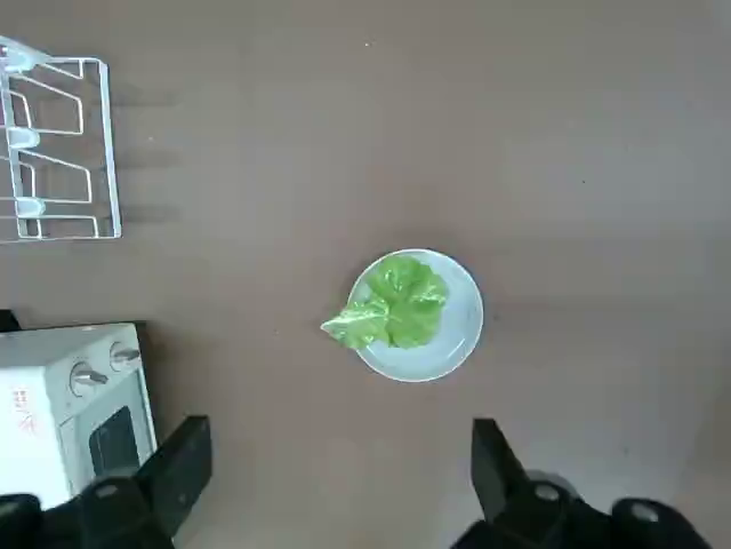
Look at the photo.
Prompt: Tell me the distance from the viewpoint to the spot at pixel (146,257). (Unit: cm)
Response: 61.1cm

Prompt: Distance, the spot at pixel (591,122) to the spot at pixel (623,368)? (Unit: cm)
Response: 34.5cm

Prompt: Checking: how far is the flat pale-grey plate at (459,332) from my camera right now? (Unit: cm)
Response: 61.2cm

